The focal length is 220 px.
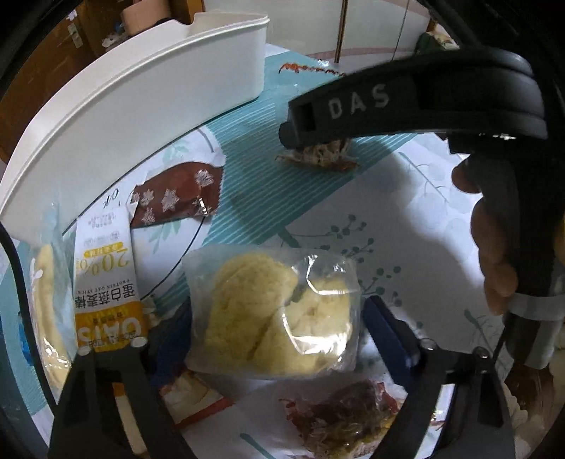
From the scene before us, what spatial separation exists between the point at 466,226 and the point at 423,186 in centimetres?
5.1

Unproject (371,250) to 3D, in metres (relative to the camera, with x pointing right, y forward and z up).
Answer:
(0.056, 0.125, -0.007)

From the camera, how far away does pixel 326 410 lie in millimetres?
91

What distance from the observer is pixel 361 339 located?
0.11m

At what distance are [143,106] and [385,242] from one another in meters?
0.19

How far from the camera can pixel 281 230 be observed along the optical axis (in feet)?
0.43

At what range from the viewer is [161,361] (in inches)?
2.48

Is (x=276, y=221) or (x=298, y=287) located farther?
(x=276, y=221)

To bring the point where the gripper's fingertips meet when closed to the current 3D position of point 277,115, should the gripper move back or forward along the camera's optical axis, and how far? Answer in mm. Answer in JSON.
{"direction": "forward", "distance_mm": 39}

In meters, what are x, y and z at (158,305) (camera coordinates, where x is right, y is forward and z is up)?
(-0.075, 0.114, -0.040)

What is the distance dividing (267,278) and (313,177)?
0.278ft

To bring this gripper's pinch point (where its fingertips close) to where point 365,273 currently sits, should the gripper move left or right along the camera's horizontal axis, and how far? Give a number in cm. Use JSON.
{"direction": "right", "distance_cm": 5.0}

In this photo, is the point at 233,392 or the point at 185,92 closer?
the point at 233,392

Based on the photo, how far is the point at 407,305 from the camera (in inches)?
4.41

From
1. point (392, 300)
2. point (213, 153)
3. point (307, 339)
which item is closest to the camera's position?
point (307, 339)

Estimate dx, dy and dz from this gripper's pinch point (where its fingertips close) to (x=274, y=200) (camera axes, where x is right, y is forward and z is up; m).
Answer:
(-0.004, 0.007, 0.060)

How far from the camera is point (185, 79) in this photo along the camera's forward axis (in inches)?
4.53

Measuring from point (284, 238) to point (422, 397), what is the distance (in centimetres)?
10.7

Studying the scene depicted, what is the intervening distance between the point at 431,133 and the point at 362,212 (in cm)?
14.6

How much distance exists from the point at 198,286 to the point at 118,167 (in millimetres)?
135

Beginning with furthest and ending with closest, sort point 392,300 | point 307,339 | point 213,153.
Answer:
point 213,153 > point 392,300 > point 307,339

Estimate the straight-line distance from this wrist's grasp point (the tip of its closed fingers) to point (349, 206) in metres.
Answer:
0.07

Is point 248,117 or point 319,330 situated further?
point 248,117

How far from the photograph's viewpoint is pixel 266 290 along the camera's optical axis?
88mm

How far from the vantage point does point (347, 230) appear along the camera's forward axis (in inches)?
5.12

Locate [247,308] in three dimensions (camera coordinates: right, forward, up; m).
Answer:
(-0.014, 0.086, -0.028)

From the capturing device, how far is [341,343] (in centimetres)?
8.8
